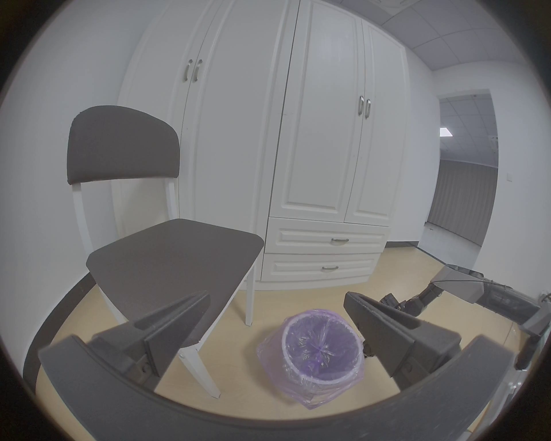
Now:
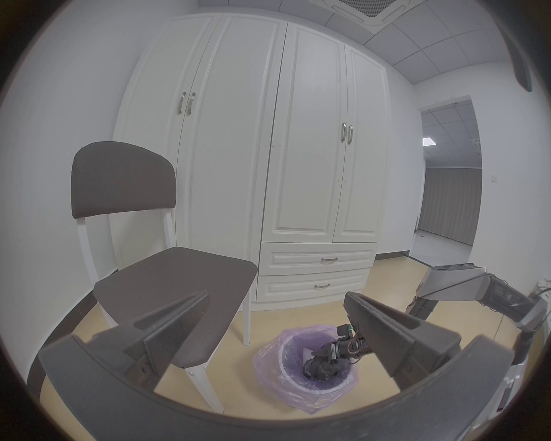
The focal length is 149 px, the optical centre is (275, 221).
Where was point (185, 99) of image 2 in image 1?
[191, 67]
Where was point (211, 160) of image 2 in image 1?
[218, 128]
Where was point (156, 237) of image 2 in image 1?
[159, 207]
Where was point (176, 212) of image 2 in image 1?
[179, 181]
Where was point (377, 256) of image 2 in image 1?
[387, 243]
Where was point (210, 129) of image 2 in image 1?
[217, 96]
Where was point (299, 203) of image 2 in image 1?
[311, 177]
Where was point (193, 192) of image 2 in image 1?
[198, 161]
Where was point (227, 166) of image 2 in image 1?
[234, 134]
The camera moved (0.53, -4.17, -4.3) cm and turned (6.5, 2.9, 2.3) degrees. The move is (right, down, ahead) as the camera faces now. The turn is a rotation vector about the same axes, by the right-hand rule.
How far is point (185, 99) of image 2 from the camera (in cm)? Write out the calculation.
In image 1: (191, 67)
Lens distortion: too large to triangulate
Depth ≈ 47.9 cm
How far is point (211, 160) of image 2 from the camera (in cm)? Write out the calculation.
In image 1: (218, 128)
Lens distortion: too large to triangulate
Depth ≈ 57.5 cm
